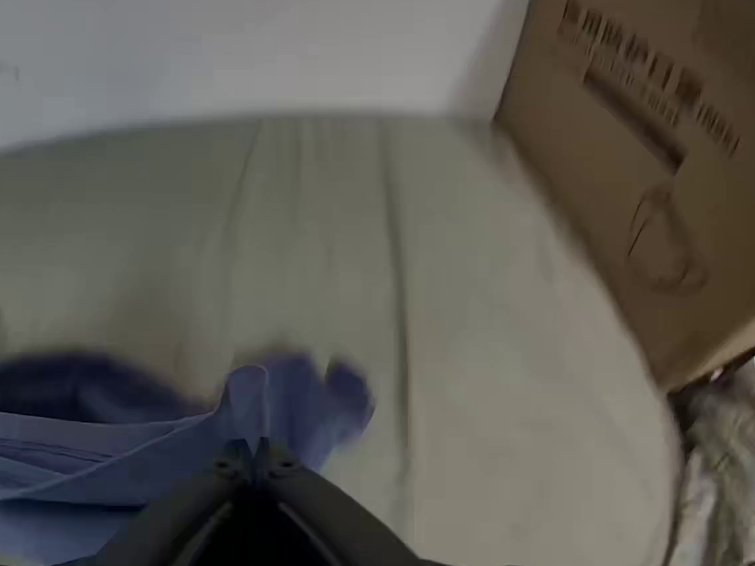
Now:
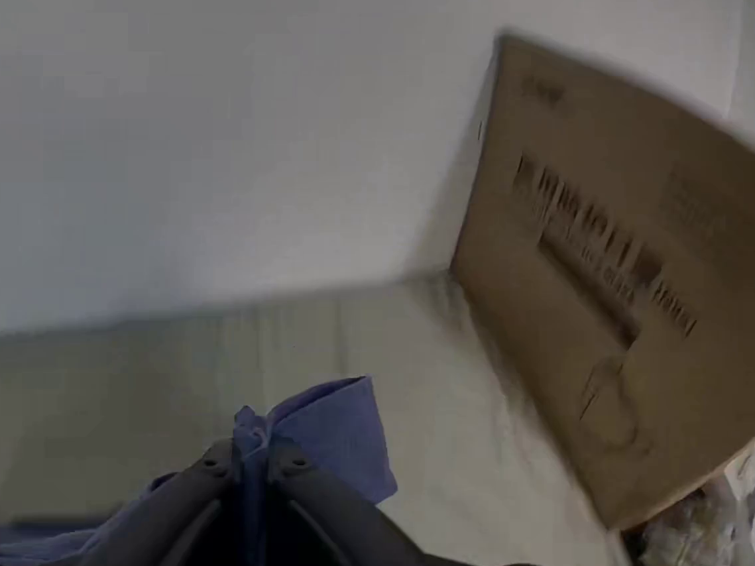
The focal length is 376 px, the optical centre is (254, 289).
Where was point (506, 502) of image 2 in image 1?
[559, 324]
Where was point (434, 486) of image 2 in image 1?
[483, 288]
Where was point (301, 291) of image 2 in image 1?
[341, 110]
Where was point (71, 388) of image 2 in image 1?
[90, 177]
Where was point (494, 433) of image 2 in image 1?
[543, 257]
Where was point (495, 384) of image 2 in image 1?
[541, 216]
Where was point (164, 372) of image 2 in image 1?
[191, 160]
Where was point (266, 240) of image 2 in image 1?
[309, 46]
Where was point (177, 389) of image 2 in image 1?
[204, 173]
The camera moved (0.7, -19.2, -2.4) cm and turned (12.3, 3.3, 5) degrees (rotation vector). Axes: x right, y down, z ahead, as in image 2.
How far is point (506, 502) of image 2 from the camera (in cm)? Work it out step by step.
In image 1: (559, 324)
Lens distortion: too large to triangulate
Depth ≈ 36.5 cm
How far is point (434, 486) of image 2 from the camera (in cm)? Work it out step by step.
In image 1: (483, 288)
Lens distortion: too large to triangulate
Depth ≈ 40.1 cm
